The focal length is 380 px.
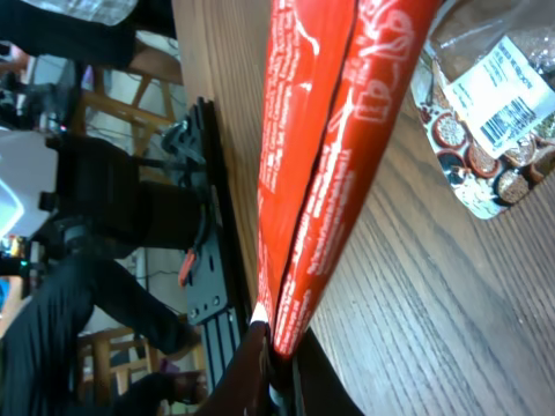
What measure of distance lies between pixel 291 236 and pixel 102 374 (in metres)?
1.22

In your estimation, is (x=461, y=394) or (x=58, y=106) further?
(x=58, y=106)

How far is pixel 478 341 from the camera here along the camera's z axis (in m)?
0.19

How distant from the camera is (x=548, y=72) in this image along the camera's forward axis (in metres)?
0.16

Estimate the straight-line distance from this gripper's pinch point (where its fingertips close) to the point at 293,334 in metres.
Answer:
0.02

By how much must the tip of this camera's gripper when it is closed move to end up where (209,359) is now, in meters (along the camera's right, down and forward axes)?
(-0.064, 0.105, 0.251)

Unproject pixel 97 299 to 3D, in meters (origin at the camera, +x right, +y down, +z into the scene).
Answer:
(-0.459, 0.235, 0.966)

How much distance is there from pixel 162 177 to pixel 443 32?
290mm

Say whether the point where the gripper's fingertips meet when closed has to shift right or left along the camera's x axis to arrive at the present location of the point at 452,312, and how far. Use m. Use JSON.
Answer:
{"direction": "right", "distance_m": 0.095}

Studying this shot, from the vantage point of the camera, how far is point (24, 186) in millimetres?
242

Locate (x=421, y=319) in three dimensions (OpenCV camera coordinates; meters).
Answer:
(0.084, 0.065, 0.217)

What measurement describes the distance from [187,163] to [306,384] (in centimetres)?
35.9

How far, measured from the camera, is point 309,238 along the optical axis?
66mm

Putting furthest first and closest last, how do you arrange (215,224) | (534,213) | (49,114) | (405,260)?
(49,114), (215,224), (405,260), (534,213)

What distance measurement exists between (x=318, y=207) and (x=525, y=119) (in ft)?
0.52

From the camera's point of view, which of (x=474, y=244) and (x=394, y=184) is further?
(x=394, y=184)

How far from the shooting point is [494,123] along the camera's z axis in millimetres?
180

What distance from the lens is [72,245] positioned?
0.926 feet

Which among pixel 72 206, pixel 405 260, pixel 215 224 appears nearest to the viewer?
pixel 405 260

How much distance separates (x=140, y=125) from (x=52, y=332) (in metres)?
1.37

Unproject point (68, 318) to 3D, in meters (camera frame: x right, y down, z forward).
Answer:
(-0.518, 0.274, 0.938)

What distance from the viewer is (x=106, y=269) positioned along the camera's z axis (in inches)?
38.62

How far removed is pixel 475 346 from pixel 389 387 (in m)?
0.06

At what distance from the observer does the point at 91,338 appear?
3.567 ft

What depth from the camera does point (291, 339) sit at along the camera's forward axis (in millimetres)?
76

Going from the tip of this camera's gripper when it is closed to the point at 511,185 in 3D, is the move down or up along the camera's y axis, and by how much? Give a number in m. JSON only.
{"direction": "up", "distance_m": 0.046}
